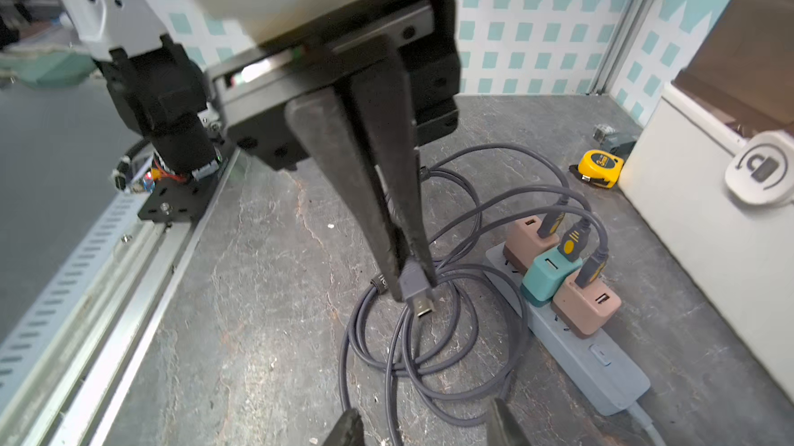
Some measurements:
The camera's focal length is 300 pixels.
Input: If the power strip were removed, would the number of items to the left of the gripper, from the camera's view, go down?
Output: no
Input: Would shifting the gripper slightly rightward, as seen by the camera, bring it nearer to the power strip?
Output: yes
